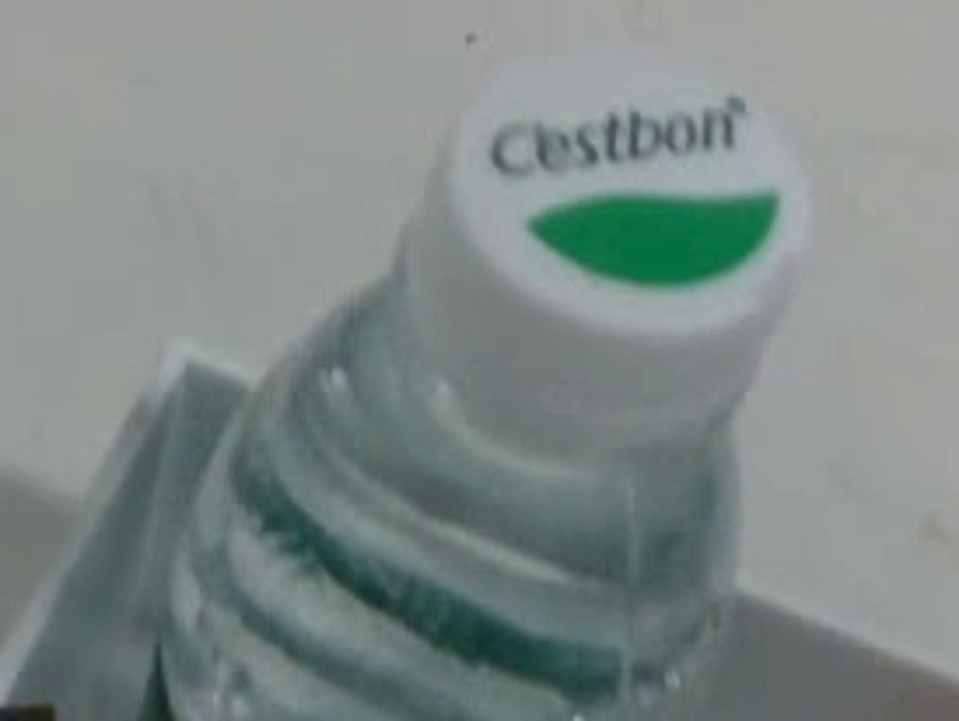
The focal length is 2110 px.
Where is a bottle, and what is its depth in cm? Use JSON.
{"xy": [449, 645], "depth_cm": 20.3}
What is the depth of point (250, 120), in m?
0.421
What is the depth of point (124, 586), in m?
0.310
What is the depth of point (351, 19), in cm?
43.7
